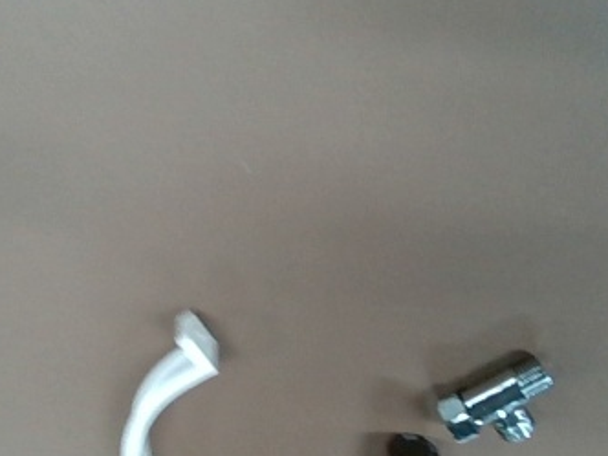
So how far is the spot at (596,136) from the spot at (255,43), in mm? 157 mm
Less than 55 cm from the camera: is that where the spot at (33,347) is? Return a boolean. True
